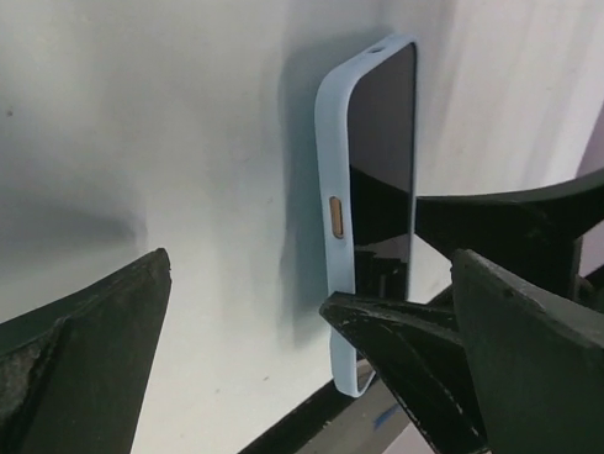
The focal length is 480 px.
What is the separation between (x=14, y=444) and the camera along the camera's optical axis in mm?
76

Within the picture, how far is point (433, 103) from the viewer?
26.5cm

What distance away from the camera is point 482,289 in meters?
0.121

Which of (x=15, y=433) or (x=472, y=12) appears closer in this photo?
(x=15, y=433)

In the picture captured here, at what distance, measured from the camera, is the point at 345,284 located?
0.204 meters

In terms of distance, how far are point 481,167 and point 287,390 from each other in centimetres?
21.8

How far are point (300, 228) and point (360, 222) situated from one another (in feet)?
0.109

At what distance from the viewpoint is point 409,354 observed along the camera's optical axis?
192mm

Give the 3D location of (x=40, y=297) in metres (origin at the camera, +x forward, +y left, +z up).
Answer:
(0.141, 0.075, -0.020)

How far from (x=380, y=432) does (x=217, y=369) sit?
0.850ft

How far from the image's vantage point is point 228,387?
0.764 feet

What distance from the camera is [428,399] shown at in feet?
0.634

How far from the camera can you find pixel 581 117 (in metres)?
0.552

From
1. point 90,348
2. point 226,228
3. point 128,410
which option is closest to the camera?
point 90,348

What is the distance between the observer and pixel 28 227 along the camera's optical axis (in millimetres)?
129

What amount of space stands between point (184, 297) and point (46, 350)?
100 millimetres

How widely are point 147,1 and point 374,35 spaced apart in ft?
0.352

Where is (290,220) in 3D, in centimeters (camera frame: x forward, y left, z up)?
(21.2, 0.5, 0.3)

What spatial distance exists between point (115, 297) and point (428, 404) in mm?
136

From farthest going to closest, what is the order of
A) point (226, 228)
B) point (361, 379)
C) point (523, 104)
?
point (523, 104) > point (361, 379) > point (226, 228)

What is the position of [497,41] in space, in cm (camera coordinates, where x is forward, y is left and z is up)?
(29.5, -12.4, 11.8)

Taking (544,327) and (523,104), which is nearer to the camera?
(544,327)

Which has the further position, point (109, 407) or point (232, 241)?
point (232, 241)
